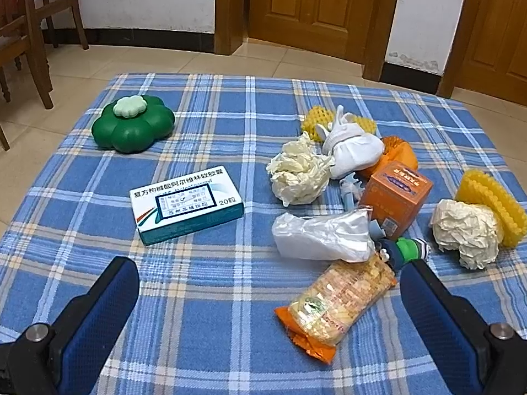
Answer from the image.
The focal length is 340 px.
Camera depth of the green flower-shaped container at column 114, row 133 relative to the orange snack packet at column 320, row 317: farther.
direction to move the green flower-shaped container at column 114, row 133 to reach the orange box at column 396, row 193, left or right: right
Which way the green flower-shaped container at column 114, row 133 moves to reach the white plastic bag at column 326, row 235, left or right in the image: right.
